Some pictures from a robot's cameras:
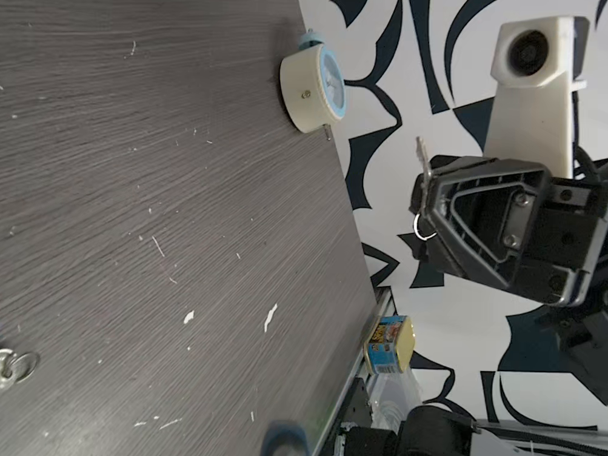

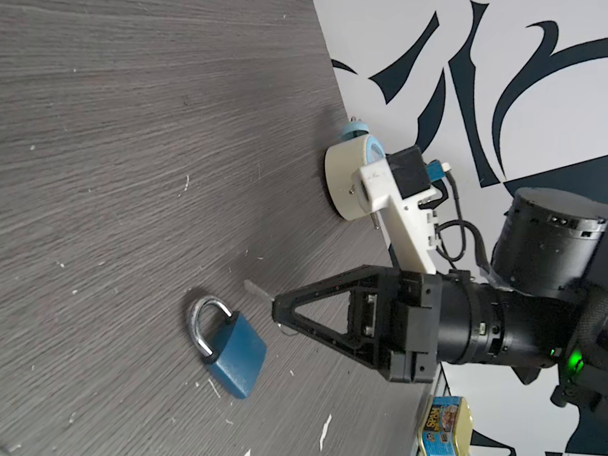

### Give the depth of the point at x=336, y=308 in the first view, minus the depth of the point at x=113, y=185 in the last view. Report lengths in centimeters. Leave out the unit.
30.4

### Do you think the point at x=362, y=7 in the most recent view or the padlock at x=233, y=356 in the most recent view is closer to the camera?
padlock at x=233, y=356 in the most recent view

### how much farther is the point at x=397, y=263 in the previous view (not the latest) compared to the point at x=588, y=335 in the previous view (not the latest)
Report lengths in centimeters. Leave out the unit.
42.4

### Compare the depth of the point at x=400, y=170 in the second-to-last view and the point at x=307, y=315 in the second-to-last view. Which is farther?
point at x=400, y=170 in the second-to-last view

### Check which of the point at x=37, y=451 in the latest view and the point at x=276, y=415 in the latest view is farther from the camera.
point at x=276, y=415 in the latest view

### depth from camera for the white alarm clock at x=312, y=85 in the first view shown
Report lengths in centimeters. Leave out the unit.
46.2

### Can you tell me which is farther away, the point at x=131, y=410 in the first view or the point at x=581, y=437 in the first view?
point at x=581, y=437 in the first view

